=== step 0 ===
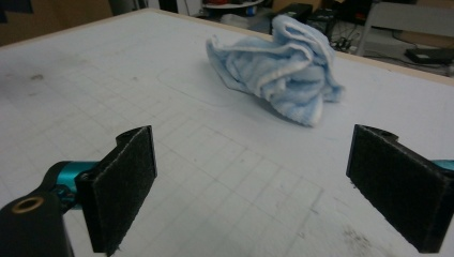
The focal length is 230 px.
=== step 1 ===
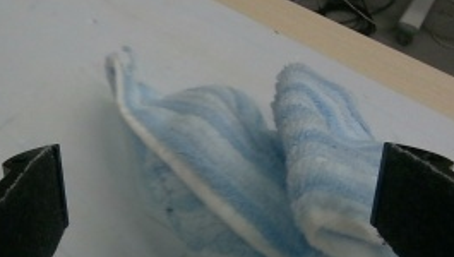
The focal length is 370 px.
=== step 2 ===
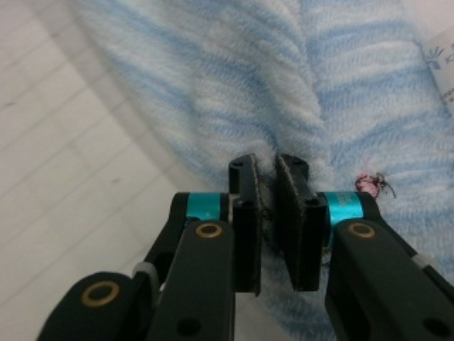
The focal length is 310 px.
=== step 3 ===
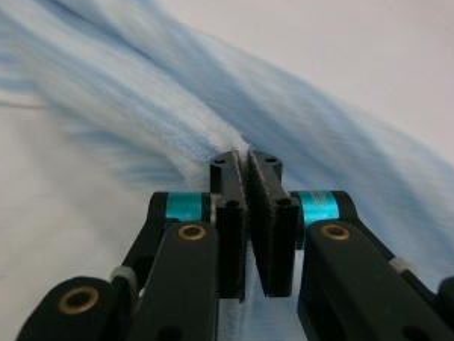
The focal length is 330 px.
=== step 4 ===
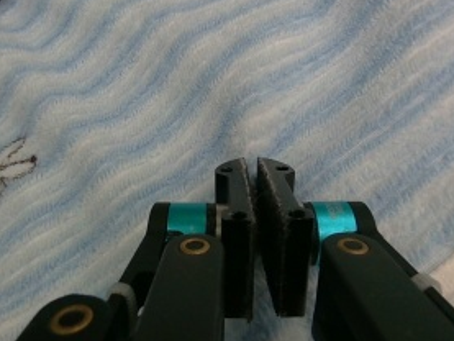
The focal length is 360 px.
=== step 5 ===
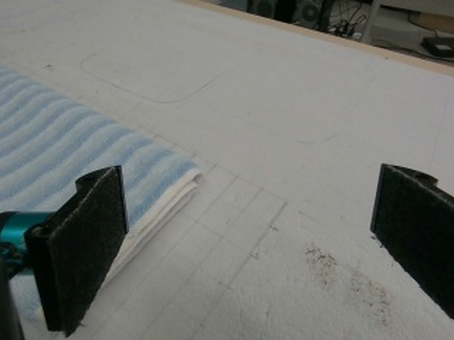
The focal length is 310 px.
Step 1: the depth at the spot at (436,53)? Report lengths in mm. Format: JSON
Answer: {"answer_mm": 1409}
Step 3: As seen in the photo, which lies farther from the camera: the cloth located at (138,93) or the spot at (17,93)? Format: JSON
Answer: {"answer": "spot at (17,93)"}
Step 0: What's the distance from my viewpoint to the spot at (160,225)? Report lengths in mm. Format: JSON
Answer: {"answer_mm": 173}
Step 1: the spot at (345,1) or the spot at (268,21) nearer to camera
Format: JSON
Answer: {"answer": "spot at (268,21)"}
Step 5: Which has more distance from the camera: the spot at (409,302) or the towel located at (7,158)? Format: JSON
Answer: {"answer": "towel located at (7,158)"}
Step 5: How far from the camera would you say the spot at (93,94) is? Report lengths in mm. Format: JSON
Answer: {"answer_mm": 291}
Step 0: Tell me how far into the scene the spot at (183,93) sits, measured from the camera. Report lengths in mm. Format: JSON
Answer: {"answer_mm": 312}
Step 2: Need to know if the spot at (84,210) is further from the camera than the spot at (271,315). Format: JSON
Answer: {"answer": true}
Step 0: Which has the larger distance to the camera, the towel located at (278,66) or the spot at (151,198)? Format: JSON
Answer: {"answer": "towel located at (278,66)"}
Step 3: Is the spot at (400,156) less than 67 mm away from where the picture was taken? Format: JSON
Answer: {"answer": false}
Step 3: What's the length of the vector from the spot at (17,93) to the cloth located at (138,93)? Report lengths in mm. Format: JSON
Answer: {"answer_mm": 83}
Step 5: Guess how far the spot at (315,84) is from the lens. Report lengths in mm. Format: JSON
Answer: {"answer_mm": 315}
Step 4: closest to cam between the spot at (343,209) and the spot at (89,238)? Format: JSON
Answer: {"answer": "spot at (343,209)"}
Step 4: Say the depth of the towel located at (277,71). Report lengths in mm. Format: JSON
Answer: {"answer_mm": 143}
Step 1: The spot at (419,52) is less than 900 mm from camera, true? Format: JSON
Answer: {"answer": false}
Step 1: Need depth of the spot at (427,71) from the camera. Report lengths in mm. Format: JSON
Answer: {"answer_mm": 307}
